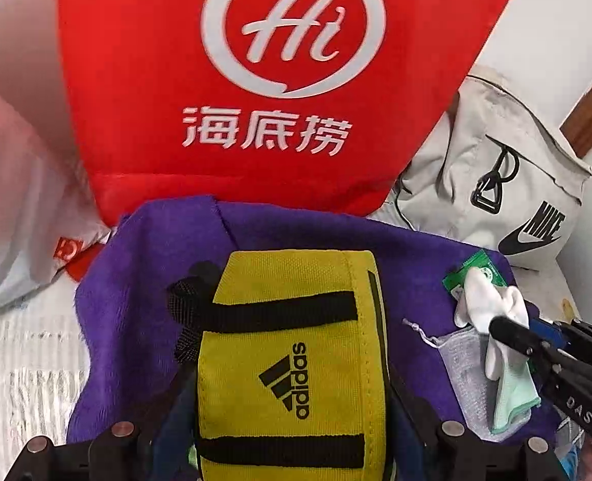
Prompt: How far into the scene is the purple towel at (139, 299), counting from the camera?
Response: About 0.155 meters

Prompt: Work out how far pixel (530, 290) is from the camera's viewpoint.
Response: About 0.325 meters

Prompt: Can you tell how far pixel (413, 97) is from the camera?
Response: About 0.168 meters

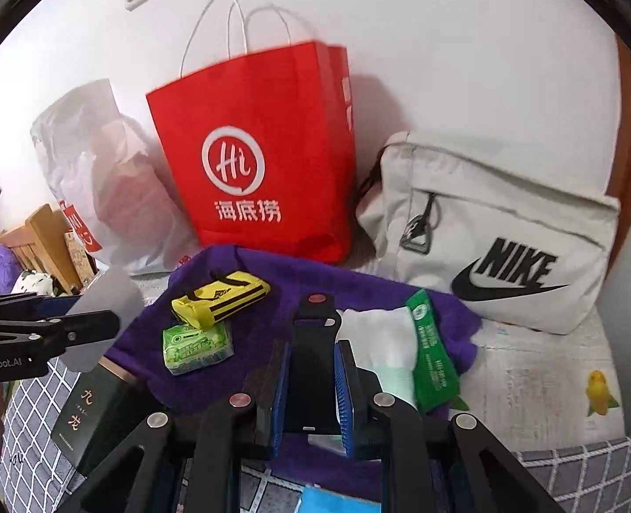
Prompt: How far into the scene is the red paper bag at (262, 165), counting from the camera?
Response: About 0.277 meters

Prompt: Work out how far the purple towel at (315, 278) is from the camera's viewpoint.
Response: About 0.317 meters

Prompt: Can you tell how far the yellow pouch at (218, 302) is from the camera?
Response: About 0.260 meters

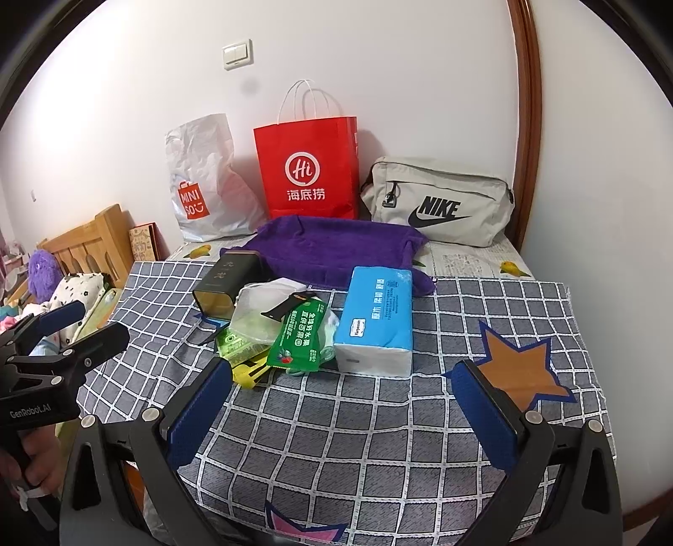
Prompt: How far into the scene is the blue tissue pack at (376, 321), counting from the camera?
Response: About 0.297 meters

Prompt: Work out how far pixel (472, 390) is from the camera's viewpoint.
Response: About 0.084 meters

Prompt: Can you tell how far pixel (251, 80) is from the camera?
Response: About 0.521 meters

